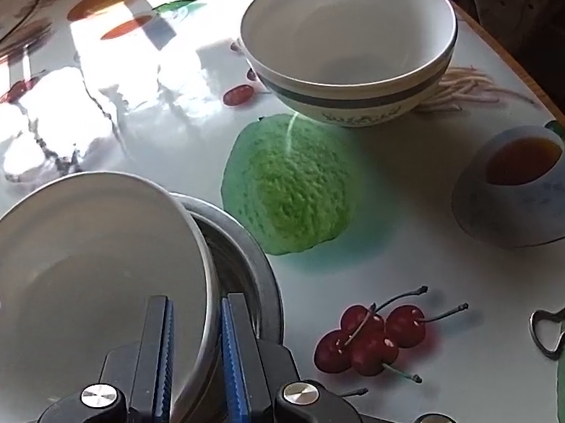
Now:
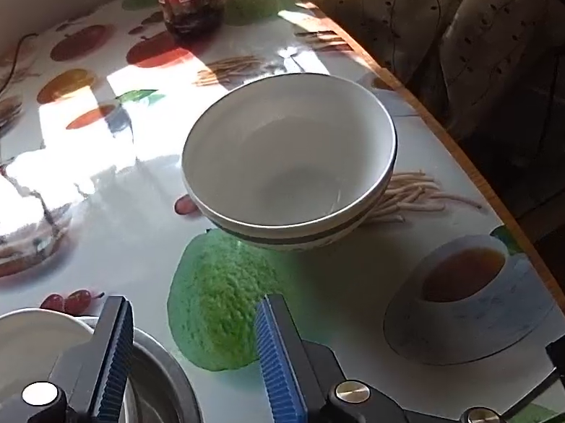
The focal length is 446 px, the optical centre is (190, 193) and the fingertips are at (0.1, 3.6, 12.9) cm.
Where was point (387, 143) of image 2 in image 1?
[445, 20]
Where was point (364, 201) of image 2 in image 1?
[429, 69]
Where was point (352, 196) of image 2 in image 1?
[416, 64]
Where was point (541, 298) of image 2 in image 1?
out of view
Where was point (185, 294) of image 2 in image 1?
[240, 179]
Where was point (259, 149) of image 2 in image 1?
[313, 33]
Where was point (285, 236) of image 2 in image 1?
[352, 97]
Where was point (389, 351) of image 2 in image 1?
[459, 231]
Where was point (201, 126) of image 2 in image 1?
[256, 8]
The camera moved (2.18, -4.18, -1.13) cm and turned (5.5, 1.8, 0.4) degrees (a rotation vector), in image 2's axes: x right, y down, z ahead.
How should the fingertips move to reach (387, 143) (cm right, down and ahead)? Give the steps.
Match in image 1: (445, 20)
Lens distortion: too large to triangulate
Estimated depth ≈ 20.0 cm
Right of the camera ≈ 9.5 cm
Down from the camera ≈ -2.4 cm
Offset = (right, down, depth) − fingertips = (9.5, -2.4, 20.0) − (0.1, 3.6, 12.9) = (9.4, -6.0, 7.1) cm
Is that point where the fingertips would close? no
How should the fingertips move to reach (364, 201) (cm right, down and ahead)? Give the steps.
Match in image 1: (429, 69)
Lens distortion: too large to triangulate
Estimated depth ≈ 18.1 cm
Right of the camera ≈ 7.5 cm
Down from the camera ≈ 0.3 cm
Offset = (right, down, depth) − fingertips = (7.5, 0.3, 18.1) − (0.1, 3.6, 12.9) = (7.4, -3.3, 5.2) cm
Is that point where the fingertips would close? no
